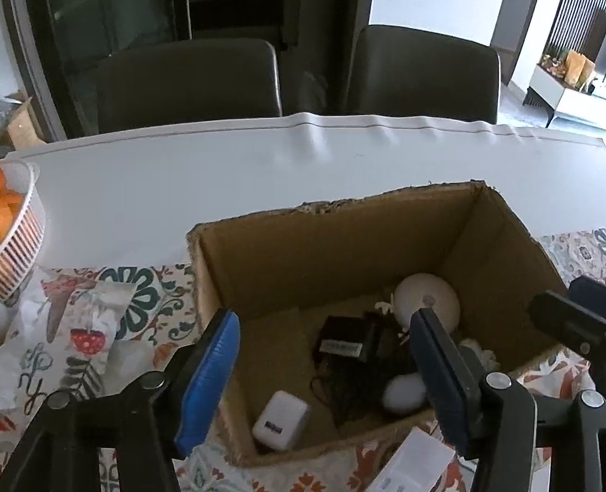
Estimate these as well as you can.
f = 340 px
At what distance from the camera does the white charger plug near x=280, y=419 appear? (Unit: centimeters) 24.0 cm.
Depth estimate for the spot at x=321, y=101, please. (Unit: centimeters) 163.9 cm.
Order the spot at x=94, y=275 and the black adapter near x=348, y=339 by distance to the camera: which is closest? The black adapter near x=348, y=339.
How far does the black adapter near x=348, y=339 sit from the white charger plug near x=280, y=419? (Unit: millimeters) 89 mm.
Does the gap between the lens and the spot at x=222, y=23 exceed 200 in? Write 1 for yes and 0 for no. 0
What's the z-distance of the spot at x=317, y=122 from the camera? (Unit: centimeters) 54.6 cm.
